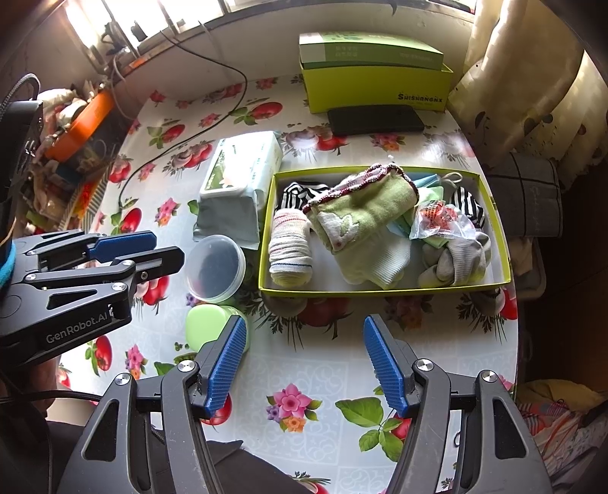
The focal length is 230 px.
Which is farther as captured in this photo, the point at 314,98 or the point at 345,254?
the point at 314,98

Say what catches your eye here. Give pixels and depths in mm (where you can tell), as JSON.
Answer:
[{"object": "folded green towel", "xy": [365, 205], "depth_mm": 201}, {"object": "lime shoebox", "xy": [376, 89], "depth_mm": 317}, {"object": "small plastic bag", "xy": [437, 220], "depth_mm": 197}, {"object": "green case", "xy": [207, 325], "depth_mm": 199}, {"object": "shallow yellow-green box", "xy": [380, 292], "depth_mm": 209}, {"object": "round clear tub", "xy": [215, 268]}]

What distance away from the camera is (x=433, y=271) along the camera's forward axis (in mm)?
210

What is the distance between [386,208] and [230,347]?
0.176 metres

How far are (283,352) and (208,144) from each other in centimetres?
39.7

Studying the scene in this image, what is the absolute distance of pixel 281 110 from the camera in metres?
0.396

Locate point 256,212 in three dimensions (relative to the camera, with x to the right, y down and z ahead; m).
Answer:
(-0.051, -0.050, 0.249)

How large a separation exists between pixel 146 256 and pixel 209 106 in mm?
528

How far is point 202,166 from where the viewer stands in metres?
0.369

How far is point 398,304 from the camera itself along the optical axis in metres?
0.234

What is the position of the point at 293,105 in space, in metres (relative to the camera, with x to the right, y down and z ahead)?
(-0.021, -0.308, 0.398)

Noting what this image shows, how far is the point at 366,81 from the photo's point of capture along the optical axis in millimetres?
303

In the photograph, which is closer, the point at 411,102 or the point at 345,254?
the point at 345,254

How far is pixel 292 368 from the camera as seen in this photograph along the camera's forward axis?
0.229 metres

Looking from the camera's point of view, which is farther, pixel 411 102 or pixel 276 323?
pixel 411 102

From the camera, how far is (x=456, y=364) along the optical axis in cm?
19.5

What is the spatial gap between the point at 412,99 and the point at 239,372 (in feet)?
1.687

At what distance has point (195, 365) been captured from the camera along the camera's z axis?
0.074 metres
